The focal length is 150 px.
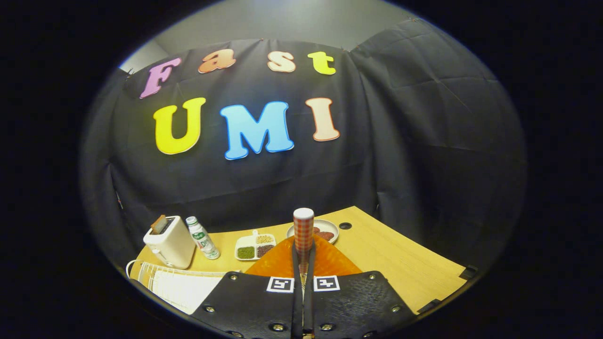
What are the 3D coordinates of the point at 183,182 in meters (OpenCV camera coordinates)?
(-0.589, 0.040, 0.577)

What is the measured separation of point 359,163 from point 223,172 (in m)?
0.772

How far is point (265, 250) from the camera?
0.459 meters

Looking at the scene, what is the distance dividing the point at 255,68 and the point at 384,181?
1092 mm

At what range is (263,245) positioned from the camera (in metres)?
0.487

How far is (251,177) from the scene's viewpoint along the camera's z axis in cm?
72.0

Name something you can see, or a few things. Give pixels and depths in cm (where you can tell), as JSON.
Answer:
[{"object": "orange plate", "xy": [278, 261], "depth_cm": 9.4}, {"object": "worktop", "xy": [400, 263], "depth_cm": 30.5}, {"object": "dish rack", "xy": [160, 278]}, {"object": "spoon", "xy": [304, 230], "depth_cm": 10.4}]

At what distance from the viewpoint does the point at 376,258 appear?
0.359 m

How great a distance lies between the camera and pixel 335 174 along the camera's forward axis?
901mm

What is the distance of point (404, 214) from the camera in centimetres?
75.1

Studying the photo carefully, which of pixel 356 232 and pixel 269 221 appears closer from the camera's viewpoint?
pixel 356 232

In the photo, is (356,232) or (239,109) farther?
(239,109)

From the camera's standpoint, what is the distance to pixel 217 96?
584 mm

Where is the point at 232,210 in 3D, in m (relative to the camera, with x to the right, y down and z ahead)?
(-0.366, 0.199, 0.695)

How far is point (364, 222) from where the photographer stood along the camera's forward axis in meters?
0.564

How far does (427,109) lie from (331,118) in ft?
1.888

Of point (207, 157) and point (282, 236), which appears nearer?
point (282, 236)

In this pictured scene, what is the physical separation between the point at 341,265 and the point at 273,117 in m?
0.784
